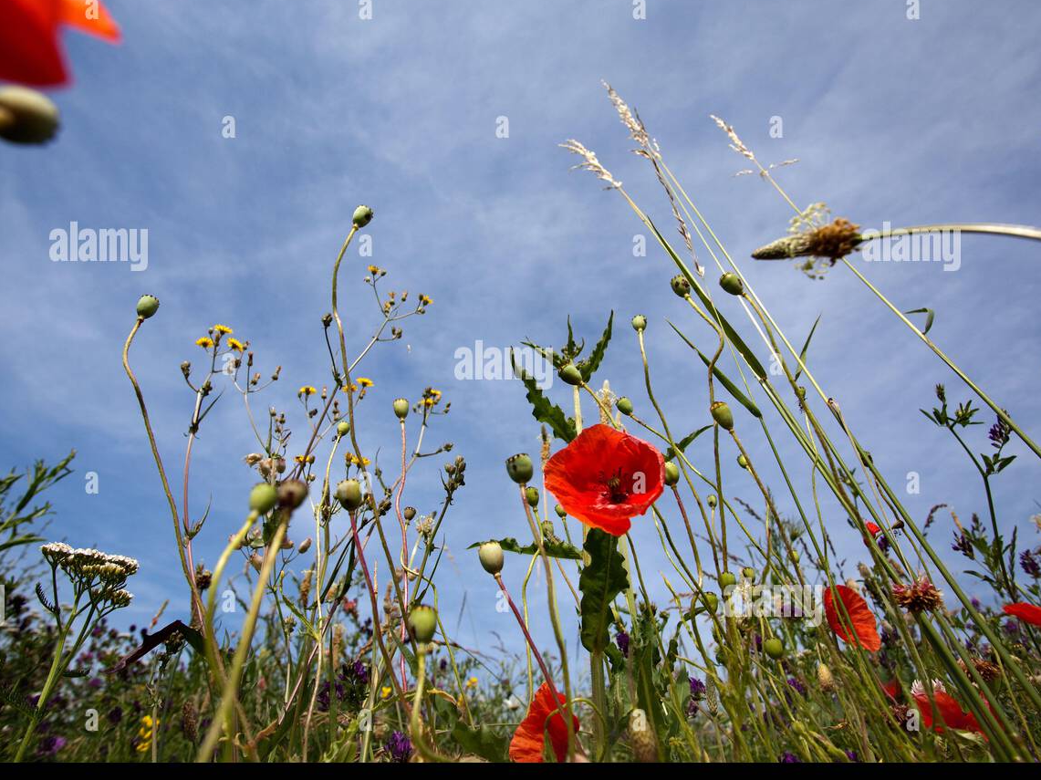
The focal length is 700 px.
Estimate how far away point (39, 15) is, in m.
0.133
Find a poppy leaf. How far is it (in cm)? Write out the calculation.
Location: (599, 587)
Opposite edges: (594, 651), (606, 532)
Size in the image = sqrt((606 - 594)^2 + (651 - 532)^2) = 120 px
Real size ≈ 5.9 cm
Distance from the camera = focal length * real size / size in the image = 700 * 5.9 / 120 = 34.4 cm
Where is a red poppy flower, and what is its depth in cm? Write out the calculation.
Location: (606, 477)
Opposite edges: (546, 476), (662, 480)
Size in the image = sqrt((662 - 546)^2 + (480 - 476)^2) = 116 px
Real size ≈ 6.8 cm
Distance from the camera = focal length * real size / size in the image = 700 * 6.8 / 116 = 41.0 cm
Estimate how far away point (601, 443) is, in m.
0.414
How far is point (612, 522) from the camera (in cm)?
34.3
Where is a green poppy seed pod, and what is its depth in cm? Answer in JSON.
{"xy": [18, 116], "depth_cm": 14.2}
